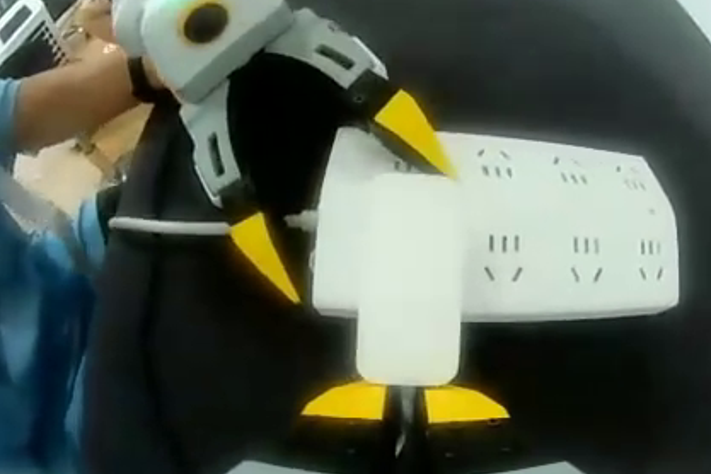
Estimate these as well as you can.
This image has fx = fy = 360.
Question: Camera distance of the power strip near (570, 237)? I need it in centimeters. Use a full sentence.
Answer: The z-distance from the camera to the power strip near (570, 237) is 16.5 cm.

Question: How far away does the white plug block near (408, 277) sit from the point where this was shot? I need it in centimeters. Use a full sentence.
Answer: The white plug block near (408, 277) appears at a camera distance of 10.6 cm.

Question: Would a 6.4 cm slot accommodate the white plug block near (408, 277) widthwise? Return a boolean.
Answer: true

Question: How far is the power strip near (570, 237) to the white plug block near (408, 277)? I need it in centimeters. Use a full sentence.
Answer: As the crow flies, the power strip near (570, 237) to the white plug block near (408, 277) is 10.0 cm.

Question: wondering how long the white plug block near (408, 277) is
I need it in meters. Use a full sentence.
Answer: The estimated length of the white plug block near (408, 277) is 0.065 m.

